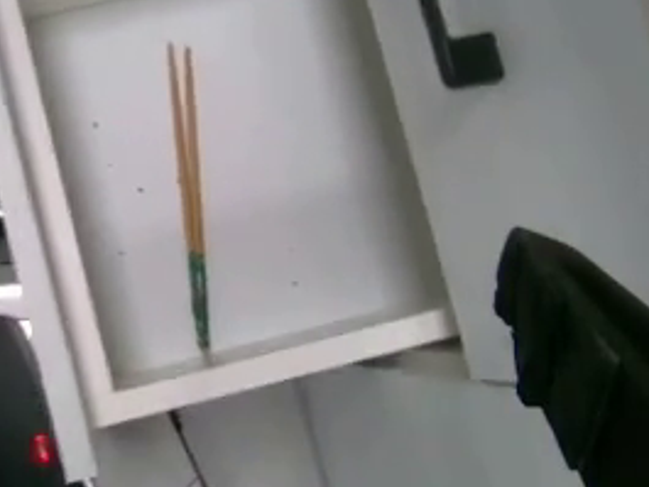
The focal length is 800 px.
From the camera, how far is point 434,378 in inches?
20.01

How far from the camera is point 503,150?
14.50 inches

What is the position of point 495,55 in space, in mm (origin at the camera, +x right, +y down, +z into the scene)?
(66, -77, 352)

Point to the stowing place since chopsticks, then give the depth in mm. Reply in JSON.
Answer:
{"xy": [192, 199], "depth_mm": 600}

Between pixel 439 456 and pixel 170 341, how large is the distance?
0.673 feet

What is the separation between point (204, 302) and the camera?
1.947ft

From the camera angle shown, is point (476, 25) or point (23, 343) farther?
point (23, 343)

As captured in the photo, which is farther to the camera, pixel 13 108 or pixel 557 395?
pixel 13 108

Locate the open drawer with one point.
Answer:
(96, 250)

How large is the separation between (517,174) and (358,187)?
27.2 centimetres

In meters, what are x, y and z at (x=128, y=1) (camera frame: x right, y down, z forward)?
(-0.150, -0.187, 0.603)

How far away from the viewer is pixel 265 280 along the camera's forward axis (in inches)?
23.94

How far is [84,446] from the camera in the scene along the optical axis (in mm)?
414

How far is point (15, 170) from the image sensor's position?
1.370ft

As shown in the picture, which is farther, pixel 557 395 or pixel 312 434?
pixel 312 434

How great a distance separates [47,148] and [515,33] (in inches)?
10.39

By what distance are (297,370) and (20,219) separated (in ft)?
0.599

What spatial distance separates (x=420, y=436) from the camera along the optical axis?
560 mm

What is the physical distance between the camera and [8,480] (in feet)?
2.291
